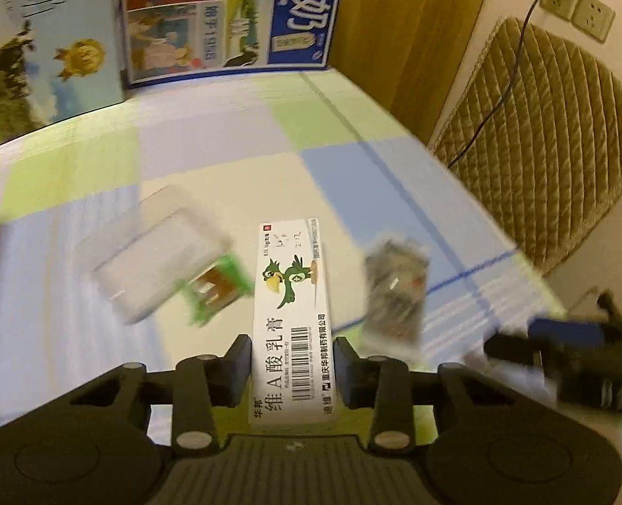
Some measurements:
How far is it from the point at (24, 398) over to the grey packet near (398, 287)?
[A] 24.7cm
[B] 103.7cm
[C] 50.6cm
[D] 212.5cm
-> A
For my depth test, please say which of the small green packet near (216, 291) and the long white box near (291, 319) is the farther object.
[A] the small green packet
[B] the long white box
-> A
The point at (160, 170) and the grey packet near (398, 287): which of them is farther from the lens?
[A] the grey packet near (398, 287)
[B] the point at (160, 170)
-> B
